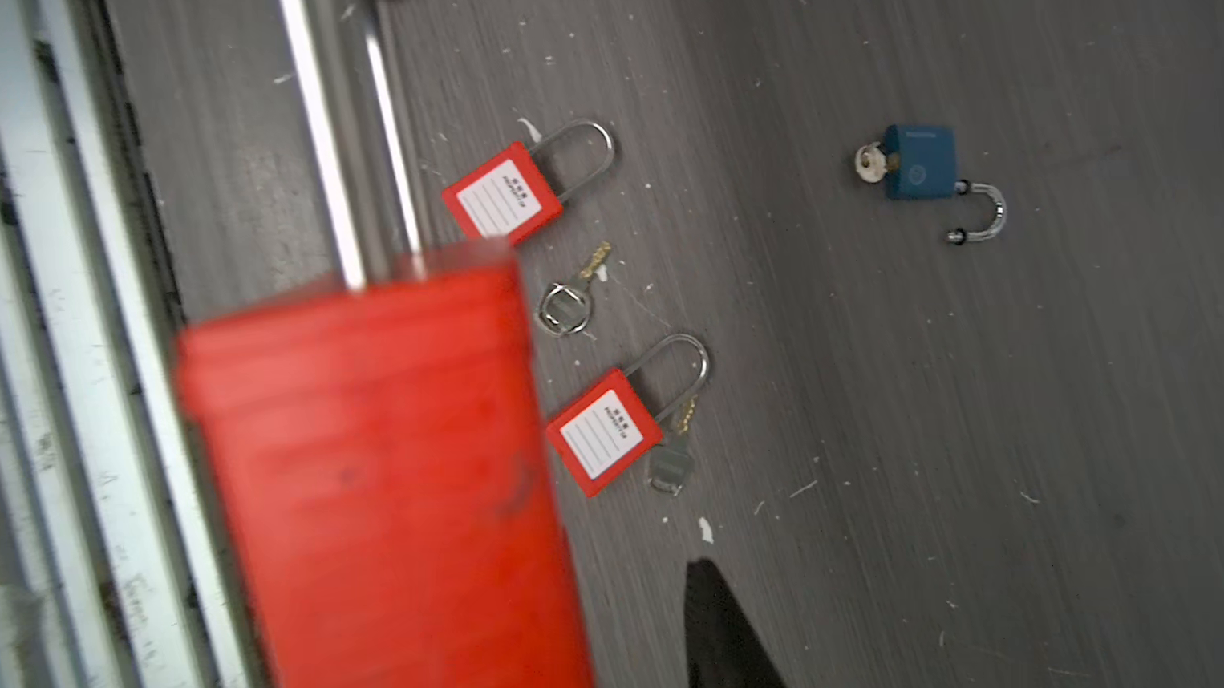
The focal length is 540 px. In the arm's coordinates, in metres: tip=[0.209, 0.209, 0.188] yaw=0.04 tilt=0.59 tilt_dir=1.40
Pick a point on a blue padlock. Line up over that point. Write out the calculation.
Blue padlock: at (916, 163)
Where the gripper would land: (561, 431)
Gap right in the image ~ 0.192 m
Gap up in the image ~ 0.129 m
Image right, in the arm's axes = (cos(yaw), sin(yaw)) = (cos(0.04), sin(0.04)) = (0.999, 0.040)
Image up, in the arm's axes = (-sin(yaw), cos(yaw)) = (-0.040, 0.999)
Move = gap right * image right + gap up * image up = 0.192 * (0.999, 0.040) + 0.129 * (-0.040, 0.999) = (0.187, 0.137) m
Target = tip + move = (0.209, 0.209) + (0.187, 0.137) = (0.396, 0.346) m
Length of the move = sqrt(0.187**2 + 0.137**2) = 0.232 m
Lined up before the move (within 0.02 m)? 0.232 >= 0.02, so no
